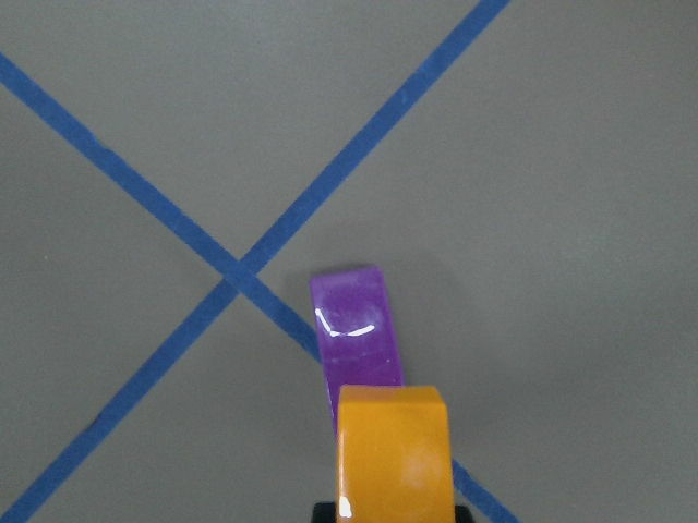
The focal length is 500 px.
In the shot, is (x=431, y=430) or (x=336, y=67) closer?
(x=431, y=430)

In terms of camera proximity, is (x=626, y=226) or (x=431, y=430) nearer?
(x=431, y=430)

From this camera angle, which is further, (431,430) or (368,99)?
(368,99)

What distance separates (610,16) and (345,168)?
0.138 metres

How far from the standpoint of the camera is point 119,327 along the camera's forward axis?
8.96 inches

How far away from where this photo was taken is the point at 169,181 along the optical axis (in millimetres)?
224

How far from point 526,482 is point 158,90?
24.6 cm

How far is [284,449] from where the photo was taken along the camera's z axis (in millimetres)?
233

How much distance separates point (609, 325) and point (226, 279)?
178mm

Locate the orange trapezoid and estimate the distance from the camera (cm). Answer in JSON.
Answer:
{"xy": [395, 451], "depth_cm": 13.9}

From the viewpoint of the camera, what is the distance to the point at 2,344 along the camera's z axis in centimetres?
22.6

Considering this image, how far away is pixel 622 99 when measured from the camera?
22.9 centimetres

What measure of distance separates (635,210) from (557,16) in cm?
9.5

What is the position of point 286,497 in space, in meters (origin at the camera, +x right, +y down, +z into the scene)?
(-0.030, 0.111, 0.235)

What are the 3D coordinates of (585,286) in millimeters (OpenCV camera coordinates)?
(109, 12, 234)

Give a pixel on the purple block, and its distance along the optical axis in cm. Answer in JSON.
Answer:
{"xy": [351, 332], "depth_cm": 20.5}

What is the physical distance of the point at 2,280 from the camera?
0.736ft

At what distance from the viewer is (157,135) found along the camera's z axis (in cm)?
22.3

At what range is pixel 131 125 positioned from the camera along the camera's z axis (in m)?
0.222
